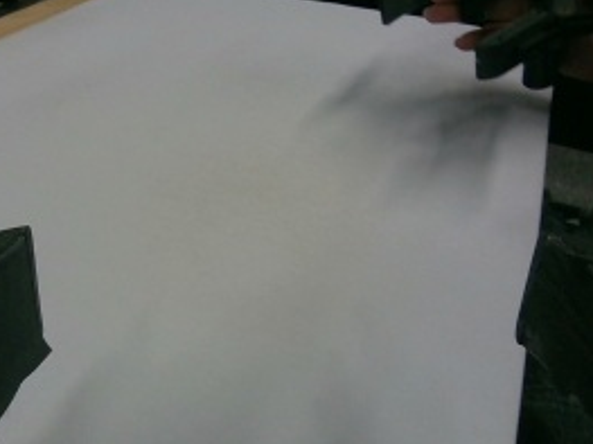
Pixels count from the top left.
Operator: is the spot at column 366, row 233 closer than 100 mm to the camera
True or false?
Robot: False
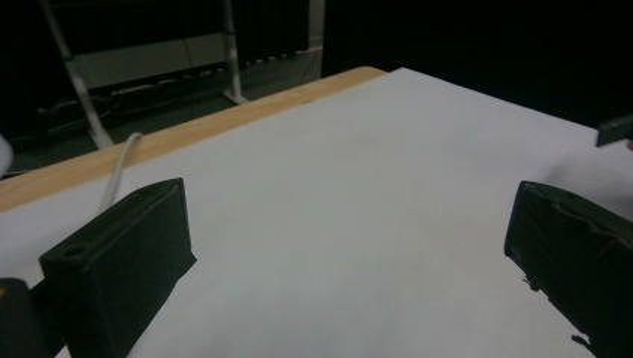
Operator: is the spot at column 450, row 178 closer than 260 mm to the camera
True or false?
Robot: False
